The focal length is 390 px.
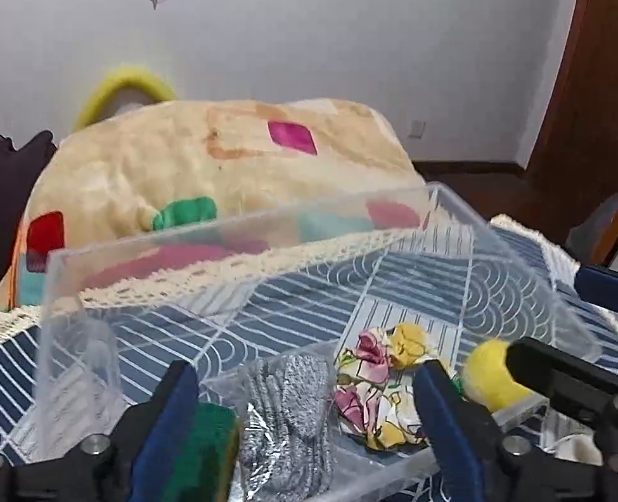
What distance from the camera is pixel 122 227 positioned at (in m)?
0.501

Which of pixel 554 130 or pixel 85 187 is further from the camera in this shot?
pixel 554 130

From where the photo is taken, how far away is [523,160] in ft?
7.023

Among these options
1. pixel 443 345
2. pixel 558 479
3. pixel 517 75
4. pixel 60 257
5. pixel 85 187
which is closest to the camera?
pixel 558 479

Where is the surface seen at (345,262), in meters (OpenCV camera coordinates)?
(0.028, 0.009, 0.301)

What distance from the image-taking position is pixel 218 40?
1.242 meters

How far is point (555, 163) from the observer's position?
6.238ft

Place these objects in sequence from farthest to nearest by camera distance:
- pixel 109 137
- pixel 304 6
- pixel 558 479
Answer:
1. pixel 304 6
2. pixel 109 137
3. pixel 558 479

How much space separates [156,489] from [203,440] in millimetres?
87

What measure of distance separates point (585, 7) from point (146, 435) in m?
2.452

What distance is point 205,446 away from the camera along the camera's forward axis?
0.153 meters

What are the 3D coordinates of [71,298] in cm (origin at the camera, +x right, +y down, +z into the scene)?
(-13.3, 2.6, 18.9)

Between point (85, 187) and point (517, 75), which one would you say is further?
point (517, 75)

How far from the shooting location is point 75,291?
0.197m

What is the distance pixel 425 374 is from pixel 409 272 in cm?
19.6

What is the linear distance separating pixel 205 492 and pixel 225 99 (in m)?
1.463

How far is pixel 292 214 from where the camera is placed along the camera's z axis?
0.763ft

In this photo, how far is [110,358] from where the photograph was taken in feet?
0.703

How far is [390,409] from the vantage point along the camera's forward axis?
185 millimetres

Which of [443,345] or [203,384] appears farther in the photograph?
[443,345]

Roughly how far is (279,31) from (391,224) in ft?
4.289

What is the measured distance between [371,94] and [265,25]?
0.571 meters

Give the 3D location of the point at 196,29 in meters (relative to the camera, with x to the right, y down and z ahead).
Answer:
(-0.397, -0.790, 1.184)
